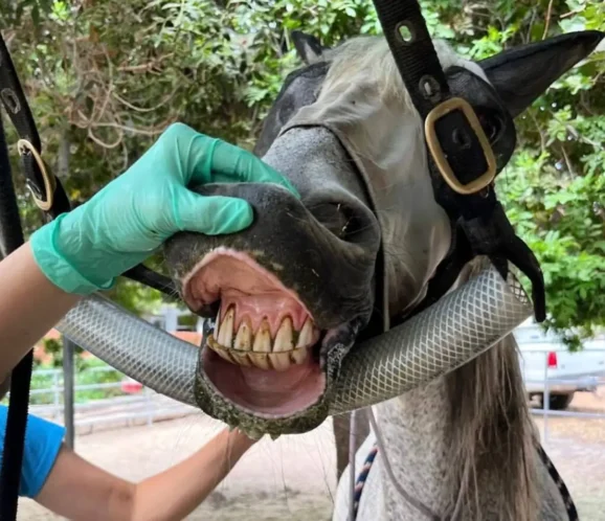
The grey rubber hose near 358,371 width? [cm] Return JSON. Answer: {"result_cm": 4.3}
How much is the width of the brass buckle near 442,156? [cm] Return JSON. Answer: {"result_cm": 4.4}
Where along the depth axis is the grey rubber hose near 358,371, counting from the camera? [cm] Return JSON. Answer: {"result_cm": 81.2}
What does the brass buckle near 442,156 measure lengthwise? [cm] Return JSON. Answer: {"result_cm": 7.5}
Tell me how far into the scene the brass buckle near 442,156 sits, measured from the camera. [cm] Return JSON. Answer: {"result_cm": 82.3}
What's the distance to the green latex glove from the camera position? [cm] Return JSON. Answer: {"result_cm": 71.6}
